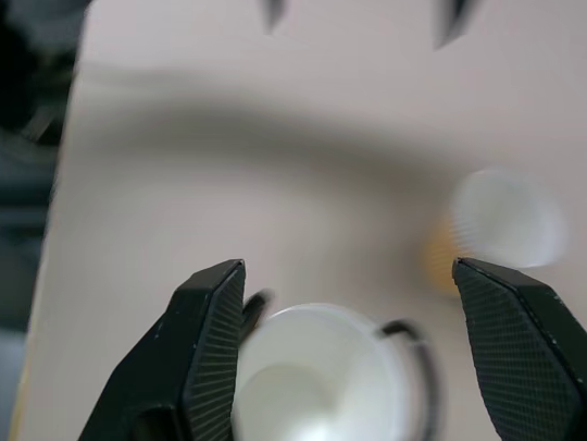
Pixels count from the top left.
Of the pair point (108, 44) and point (506, 231), the one farther out is point (108, 44).
The distance separating point (167, 340) and point (159, 323) is roughly 4 millimetres.
Point (167, 340) has a depth from the camera of 68 millimetres.
Point (487, 367) has a depth from the camera of 85 millimetres.
Seen from the camera, point (159, 323) lies at a depth of 71 millimetres.
Point (177, 338) appears at a camera distance of 68 millimetres.
Point (108, 20) appears at a camera distance of 391 millimetres.
